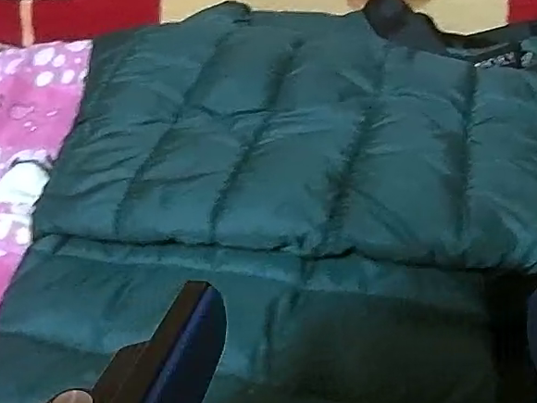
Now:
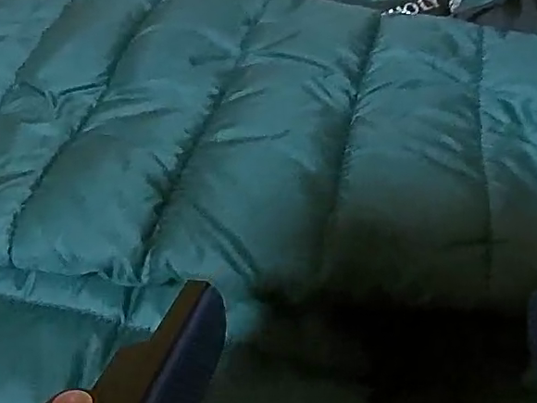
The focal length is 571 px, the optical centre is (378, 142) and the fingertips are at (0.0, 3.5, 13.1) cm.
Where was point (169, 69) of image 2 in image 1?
[323, 100]
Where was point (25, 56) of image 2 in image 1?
[190, 84]
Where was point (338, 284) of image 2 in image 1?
[475, 252]
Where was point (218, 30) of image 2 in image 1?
[355, 73]
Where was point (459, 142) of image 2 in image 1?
out of view
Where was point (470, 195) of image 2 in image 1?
out of view
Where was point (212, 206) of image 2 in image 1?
[379, 196]
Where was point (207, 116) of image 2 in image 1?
[361, 136]
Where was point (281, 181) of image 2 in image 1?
[427, 180]
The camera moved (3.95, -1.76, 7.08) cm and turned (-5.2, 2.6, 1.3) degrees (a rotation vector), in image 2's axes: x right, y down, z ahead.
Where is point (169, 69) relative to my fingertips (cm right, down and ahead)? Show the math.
In image 1: (323, 100)
Lens distortion: too large to triangulate
Estimated depth ~ 21.0 cm
Right of the camera ~ -8.1 cm
Down from the camera ~ -2.9 cm
Offset = (right, down, depth) - fingertips = (-8.1, -2.9, 21.0) - (0.0, 3.5, 13.1) = (-8.1, -6.4, 7.9) cm
Between the fingers? no
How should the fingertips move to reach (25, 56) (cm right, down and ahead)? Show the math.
In image 1: (190, 84)
Lens distortion: too large to triangulate
Estimated depth ~ 21.2 cm
Right of the camera ~ -15.3 cm
Down from the camera ~ -3.7 cm
Offset = (right, down, depth) - fingertips = (-15.3, -3.7, 21.2) - (0.0, 3.5, 13.1) = (-15.3, -7.2, 8.1) cm
Between the fingers? no
